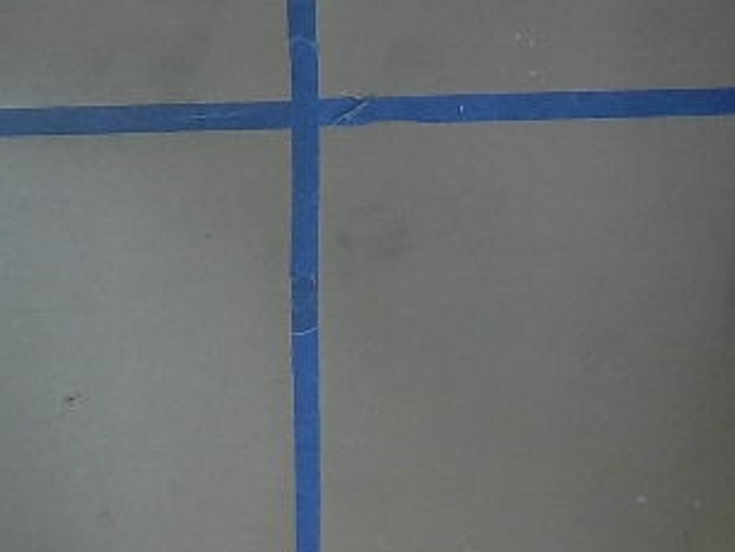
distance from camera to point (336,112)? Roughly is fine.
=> 16 inches.
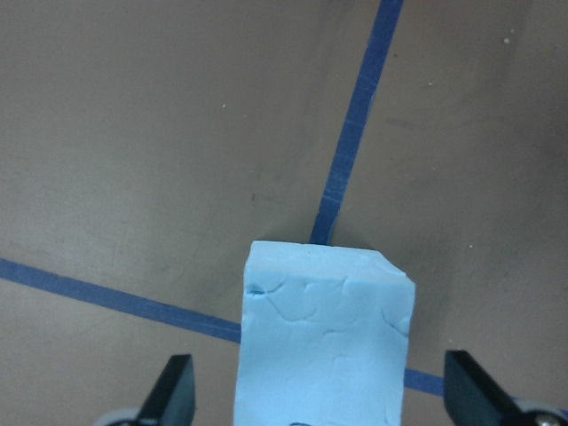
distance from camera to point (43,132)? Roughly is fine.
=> 8 inches.
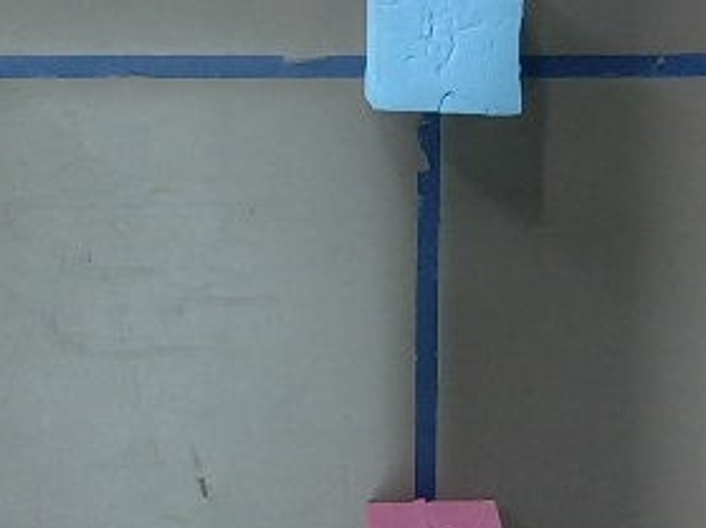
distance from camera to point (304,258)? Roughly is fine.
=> 21 inches.
